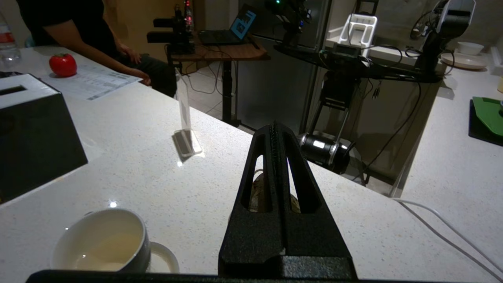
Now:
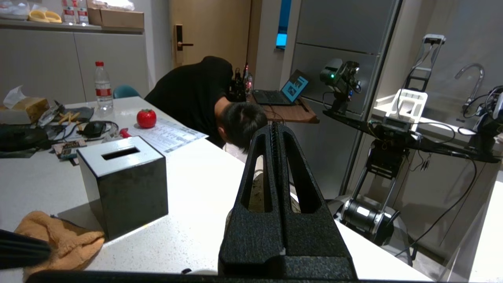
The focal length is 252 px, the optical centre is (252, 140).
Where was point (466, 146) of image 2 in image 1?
[412, 68]
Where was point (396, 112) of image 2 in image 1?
[347, 40]
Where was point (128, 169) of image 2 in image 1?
[6, 109]
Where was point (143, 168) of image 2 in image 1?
[30, 108]
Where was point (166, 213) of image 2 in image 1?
[85, 161]
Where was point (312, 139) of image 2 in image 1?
[268, 80]
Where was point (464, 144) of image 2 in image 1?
[410, 67]
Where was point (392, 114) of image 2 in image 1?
[343, 41]
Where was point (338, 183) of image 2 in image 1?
[297, 122]
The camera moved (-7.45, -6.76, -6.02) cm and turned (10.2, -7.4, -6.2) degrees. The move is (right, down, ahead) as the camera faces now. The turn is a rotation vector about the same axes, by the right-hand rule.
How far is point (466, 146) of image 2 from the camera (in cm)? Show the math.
Match in image 1: (412, 68)
Lens distortion: small
Corrected for the turn = (412, 68) rotated by (-10.2, 7.4, 6.2) degrees = (461, 130)
Parallax in y = 130 − 146 = -16 px
Pixels from centre = 130 − 140 = -10 px
Depth = (focal length × move down − pixels from centre × move ahead) / parallax = (252 × (-6.76) − (-10) × (-6.02)) / (-16) = (-1703.52 − 60.2) / (-16) = -1763.72 / (-16) = 110.2 cm
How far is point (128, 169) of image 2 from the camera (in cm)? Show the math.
Match in image 1: (6, 109)
Lens distortion: small
Corrected for the turn = (6, 109) rotated by (-10.2, 7.4, 6.2) degrees = (67, 133)
Parallax in x = 67 − 128 = -61 px
Pixels from centre = 67 − 252 = -185 px
Depth = (focal length × move right − pixels from centre × move ahead) / parallax = (252 × (-7.45) − (-185) × (-6.02)) / (-61) = (-1877.4 − 1113.7) / (-61) = -2991.1 / (-61) = 49.0 cm
